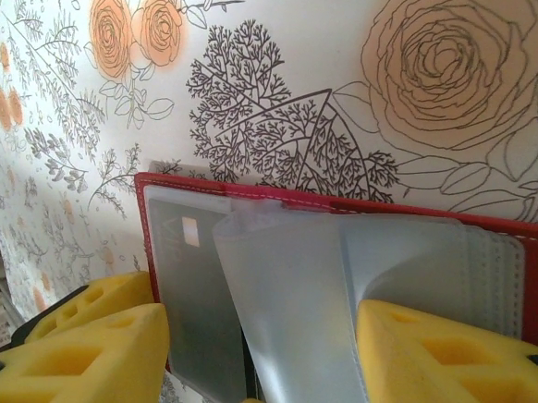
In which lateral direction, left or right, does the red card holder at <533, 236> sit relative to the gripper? right
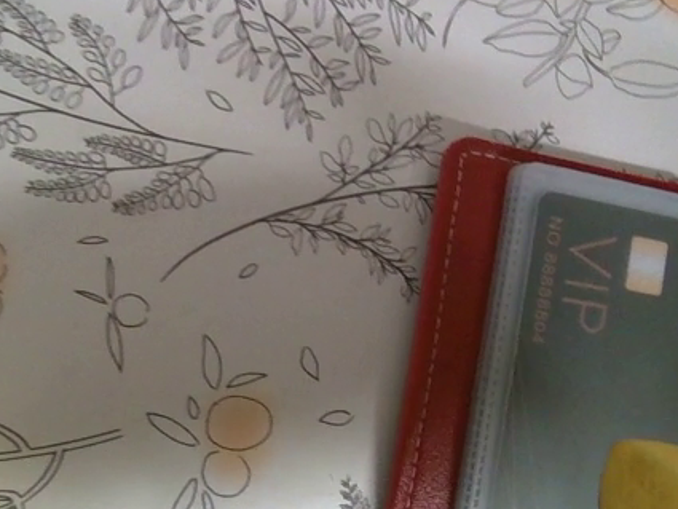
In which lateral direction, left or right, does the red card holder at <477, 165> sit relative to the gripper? right
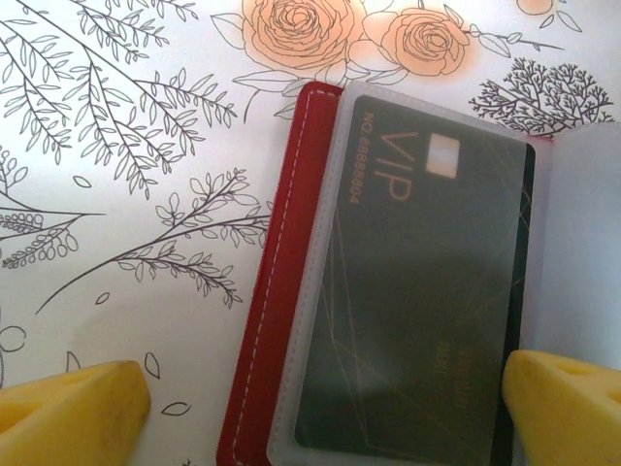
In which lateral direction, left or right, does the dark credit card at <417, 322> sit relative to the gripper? right
